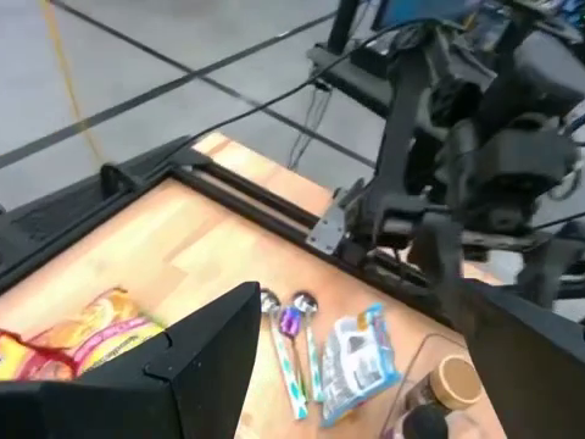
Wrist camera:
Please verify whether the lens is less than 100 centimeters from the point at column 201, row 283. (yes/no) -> Yes.
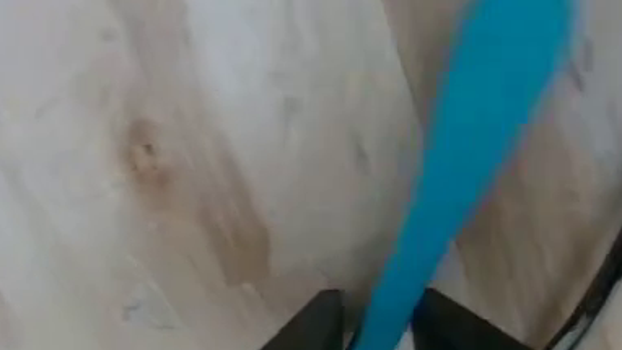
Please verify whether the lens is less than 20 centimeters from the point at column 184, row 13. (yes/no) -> Yes.
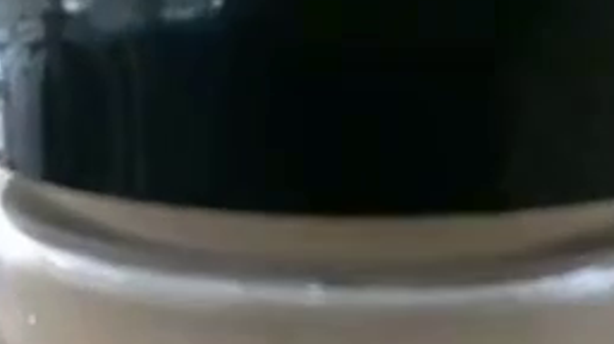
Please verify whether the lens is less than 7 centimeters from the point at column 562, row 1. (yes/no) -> Yes.
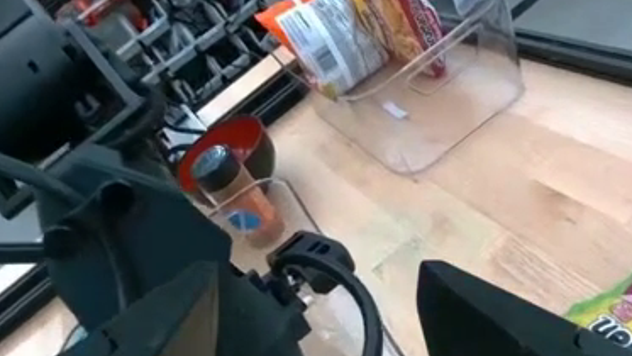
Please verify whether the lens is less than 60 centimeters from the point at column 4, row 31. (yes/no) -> Yes.
